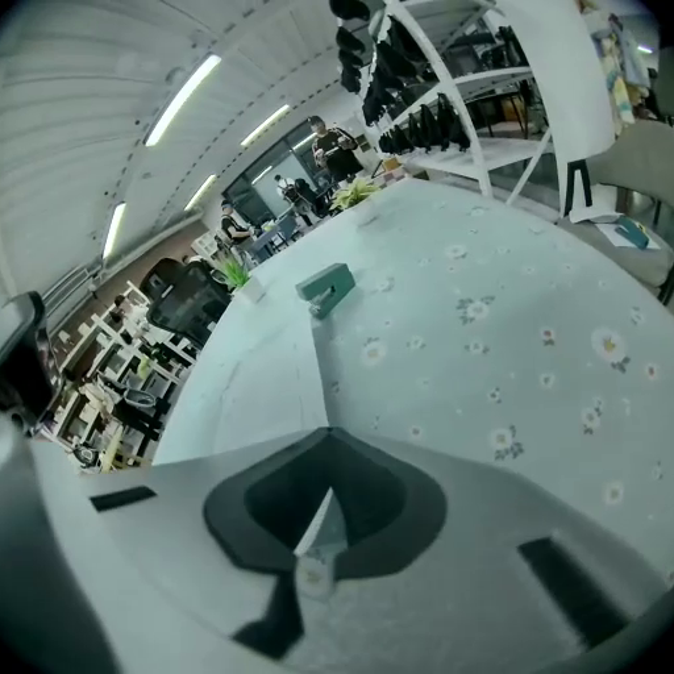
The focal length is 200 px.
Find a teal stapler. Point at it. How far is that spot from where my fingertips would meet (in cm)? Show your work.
Where the fingertips would meet: pixel (317, 424), depth ≈ 10.7 cm
Teal stapler: pixel (327, 286), depth ≈ 21.4 cm
Forward = object depth − fingertip depth = 21.4 − 10.7 = 10.7 cm
Right of the fingertips ≈ 0.4 cm
Down from the fingertips ≈ -10.2 cm
Distance = √(forward² + right² + down²) = √(10.7² + 0.4² + (-10.2)²) = 14.8 cm
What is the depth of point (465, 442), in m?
0.077
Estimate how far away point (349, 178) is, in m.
1.717
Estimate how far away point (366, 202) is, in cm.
32.1
